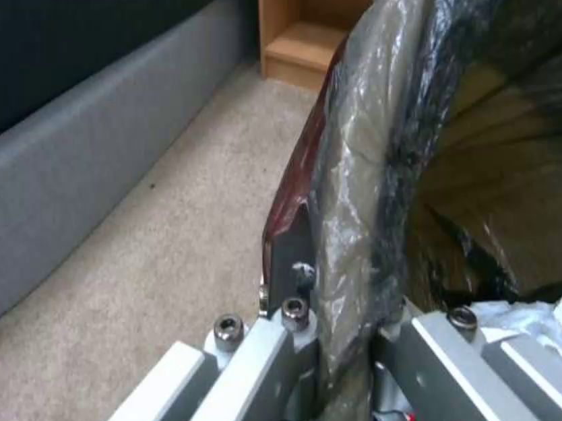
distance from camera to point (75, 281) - 53.3 cm
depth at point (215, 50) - 82.1 cm
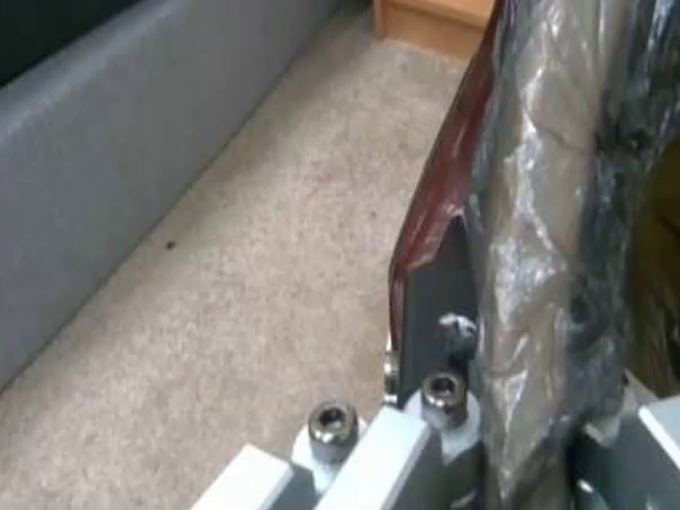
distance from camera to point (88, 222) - 57.7 cm
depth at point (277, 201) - 67.6 cm
